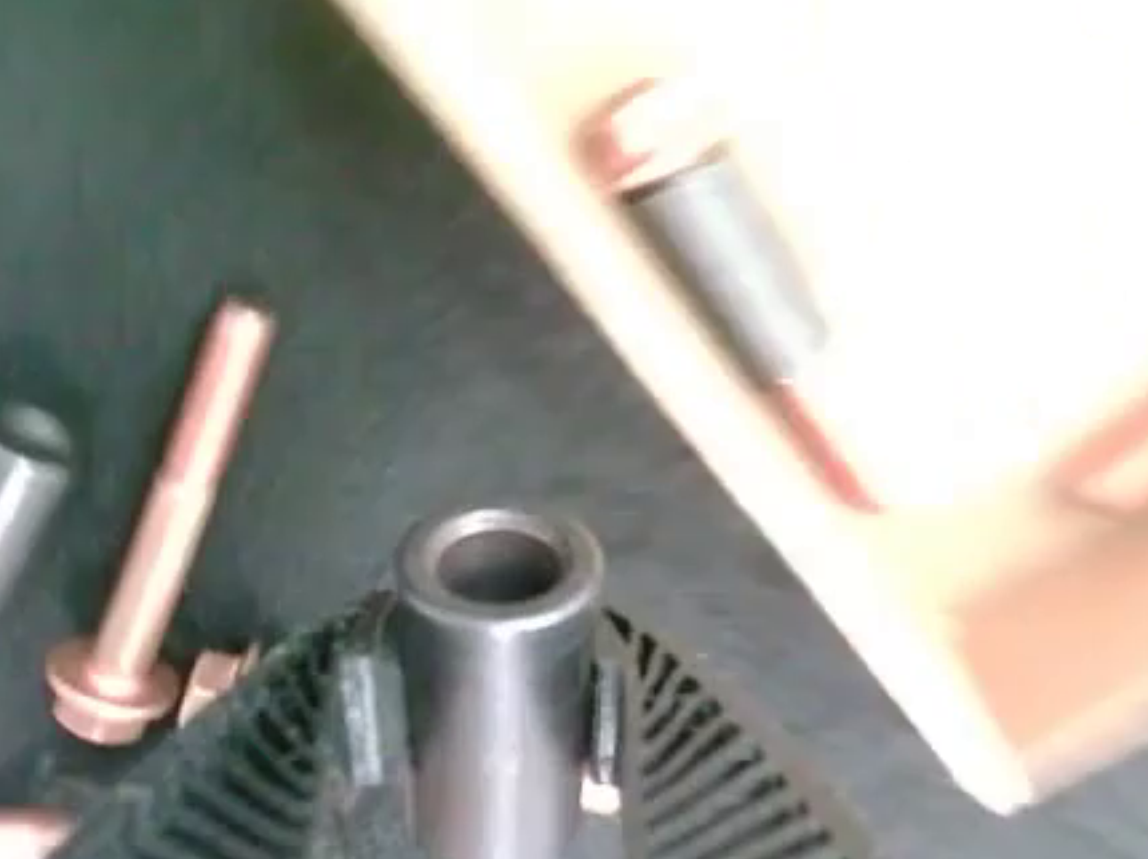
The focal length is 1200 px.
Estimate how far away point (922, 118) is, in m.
0.18
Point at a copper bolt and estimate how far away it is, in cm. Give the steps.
Location: (113, 686)
Opposite edges: (83, 738), (258, 378)
Size in the image = √((258 − 83)² + (738 − 378)²) = 400 px
Actual size ≈ 6.5 cm
Depth = focal length × actual size / size in the image = 1200 × 6.5 / 400 = 19.5 cm
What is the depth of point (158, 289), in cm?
18.5
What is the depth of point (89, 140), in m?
0.17
